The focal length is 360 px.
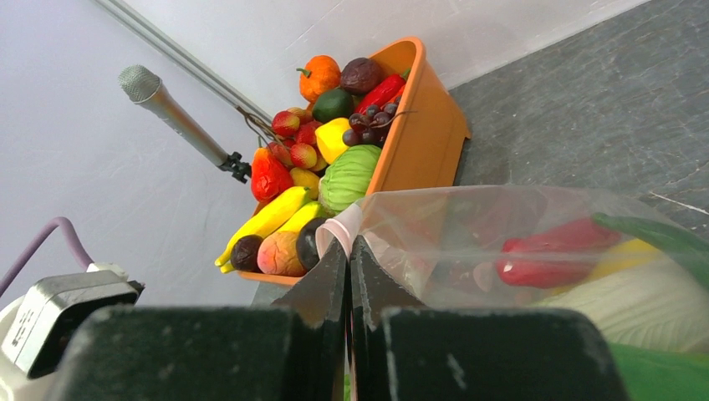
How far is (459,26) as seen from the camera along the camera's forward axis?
595 millimetres

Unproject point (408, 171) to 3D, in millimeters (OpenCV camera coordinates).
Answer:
(66, -35, 426)

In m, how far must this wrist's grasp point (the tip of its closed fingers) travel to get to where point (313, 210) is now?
0.309

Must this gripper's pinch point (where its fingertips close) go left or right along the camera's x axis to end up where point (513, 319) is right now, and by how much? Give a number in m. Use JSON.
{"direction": "right", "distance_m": 0.016}

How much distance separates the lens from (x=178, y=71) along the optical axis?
0.841 m

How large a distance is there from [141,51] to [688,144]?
950 mm

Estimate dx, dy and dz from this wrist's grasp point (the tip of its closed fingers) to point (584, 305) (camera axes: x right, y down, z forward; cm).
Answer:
(18.0, 6.3, 12.6)

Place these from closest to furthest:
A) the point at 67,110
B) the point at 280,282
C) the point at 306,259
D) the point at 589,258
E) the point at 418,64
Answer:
the point at 589,258 < the point at 306,259 < the point at 280,282 < the point at 418,64 < the point at 67,110

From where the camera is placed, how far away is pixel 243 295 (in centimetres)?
82.8

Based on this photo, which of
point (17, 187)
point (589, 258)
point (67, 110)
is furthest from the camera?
point (67, 110)

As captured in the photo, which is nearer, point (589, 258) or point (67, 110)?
point (589, 258)

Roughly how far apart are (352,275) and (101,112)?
829mm

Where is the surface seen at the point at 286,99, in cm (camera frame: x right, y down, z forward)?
(-16.2, -24.9, 88.4)

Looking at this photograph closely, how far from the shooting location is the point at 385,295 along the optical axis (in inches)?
3.35

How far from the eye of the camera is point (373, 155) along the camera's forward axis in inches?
15.90

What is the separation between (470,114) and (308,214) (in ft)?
1.067

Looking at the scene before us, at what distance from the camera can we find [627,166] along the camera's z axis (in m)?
0.372

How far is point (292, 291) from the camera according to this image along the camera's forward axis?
89 mm

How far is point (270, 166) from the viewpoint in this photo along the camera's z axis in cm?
49.1

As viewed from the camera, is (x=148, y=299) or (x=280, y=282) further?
(x=148, y=299)

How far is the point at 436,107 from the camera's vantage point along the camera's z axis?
18.84 inches

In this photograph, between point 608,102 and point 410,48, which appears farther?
point 410,48

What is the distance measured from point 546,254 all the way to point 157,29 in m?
0.891

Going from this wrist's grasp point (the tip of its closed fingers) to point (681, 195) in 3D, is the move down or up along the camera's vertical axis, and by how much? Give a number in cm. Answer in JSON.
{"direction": "up", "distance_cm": 2.3}

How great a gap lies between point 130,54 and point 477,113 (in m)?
0.734

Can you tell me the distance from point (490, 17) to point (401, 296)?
0.608 m

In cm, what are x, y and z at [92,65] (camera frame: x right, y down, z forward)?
(-52.9, -27.7, 72.7)
